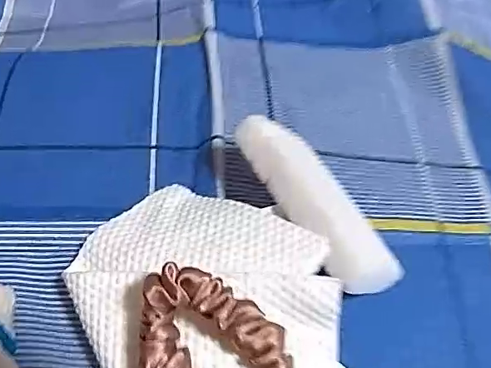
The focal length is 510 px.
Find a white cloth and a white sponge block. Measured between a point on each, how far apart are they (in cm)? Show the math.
White cloth: at (225, 251), depth ≈ 21.7 cm
White sponge block: at (316, 205), depth ≈ 22.3 cm
Difference across the image ≈ 4.4 cm
Depth difference = 22.3 - 21.7 = 0.6 cm
Total distance = sqrt(difference across the image^2 + depth difference^2) = sqrt(4.4^2 + 0.6^2) = 4.4 cm
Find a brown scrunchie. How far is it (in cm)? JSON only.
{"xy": [216, 355], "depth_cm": 19.4}
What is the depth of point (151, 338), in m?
0.18
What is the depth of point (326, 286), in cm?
20.3
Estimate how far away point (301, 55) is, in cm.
34.3
